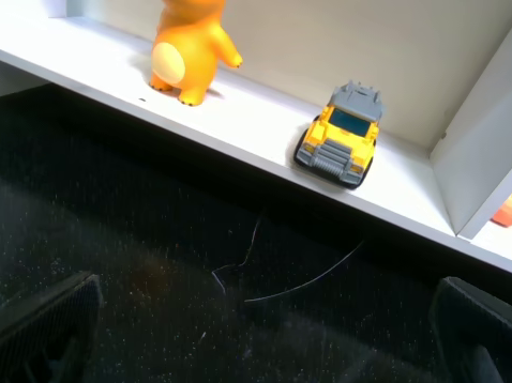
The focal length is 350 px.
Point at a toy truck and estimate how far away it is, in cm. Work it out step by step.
Position in the image: (335, 146)
Edges: (316, 117), (375, 145)
Apparent size = √((375 − 316)² + (145 − 117)²) = 65 px
Actual size ≈ 5.4 cm
Distance from the camera = focal length × actual size ÷ apparent size = 350 × 5.4 ÷ 65 = 29.1 cm
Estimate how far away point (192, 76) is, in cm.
33.1
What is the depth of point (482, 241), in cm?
29.9
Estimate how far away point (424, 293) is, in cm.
36.6
